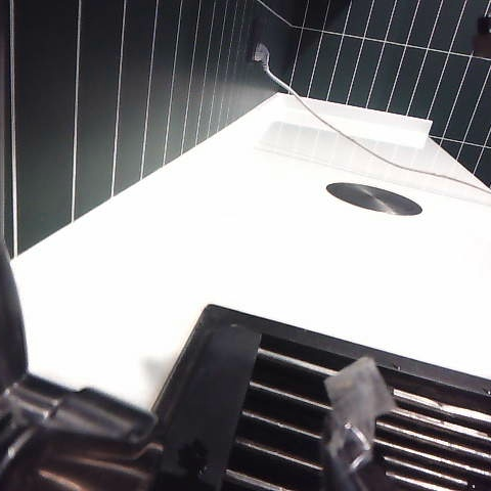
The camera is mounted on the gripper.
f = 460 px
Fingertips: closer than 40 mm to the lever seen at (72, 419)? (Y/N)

N.

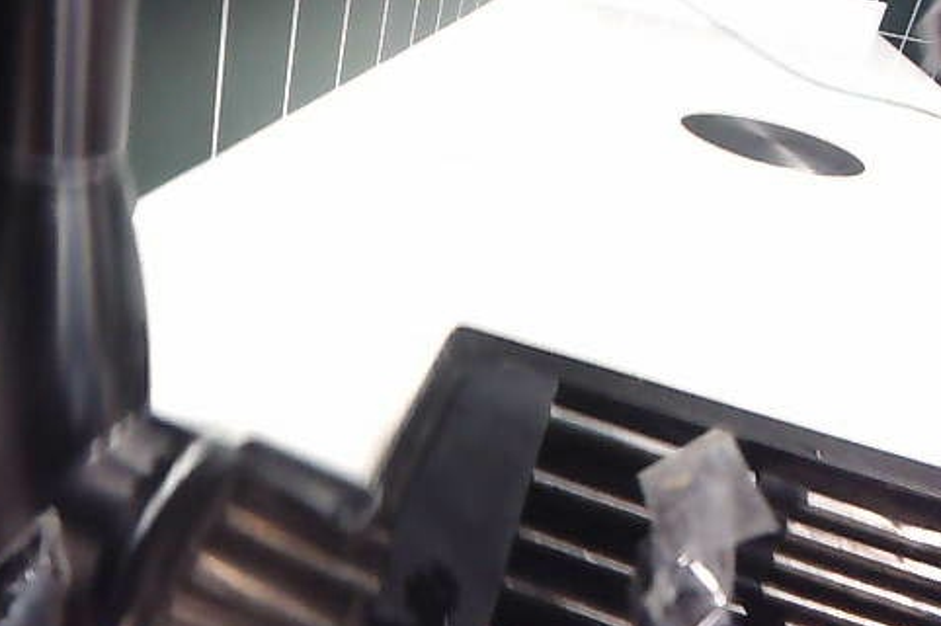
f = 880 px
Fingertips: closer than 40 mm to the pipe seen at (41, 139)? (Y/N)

N.

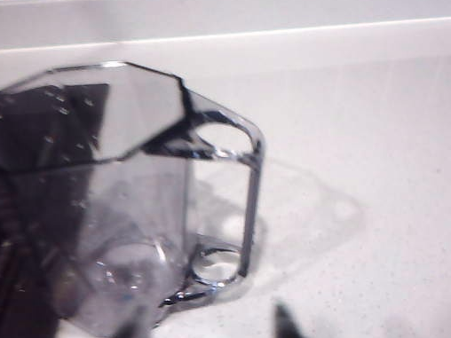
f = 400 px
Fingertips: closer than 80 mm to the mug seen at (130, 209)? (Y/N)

Y.

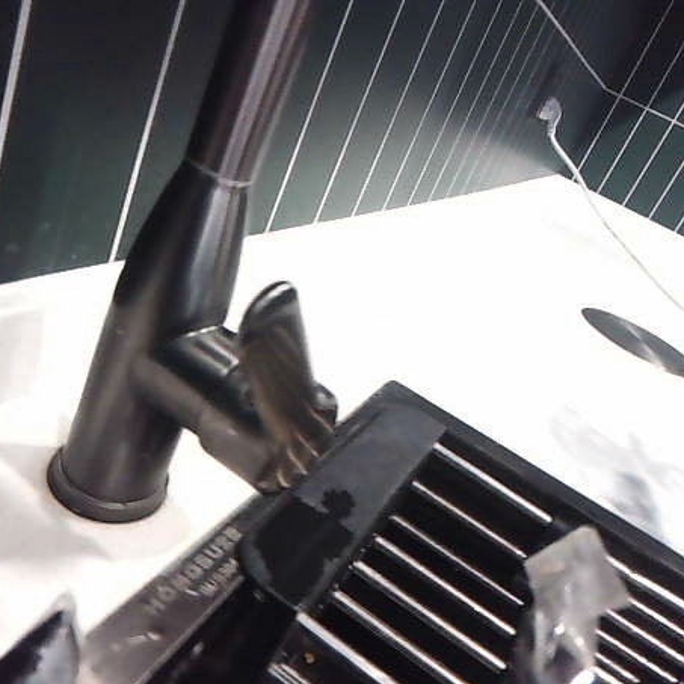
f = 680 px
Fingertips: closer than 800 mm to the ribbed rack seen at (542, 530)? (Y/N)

Y.

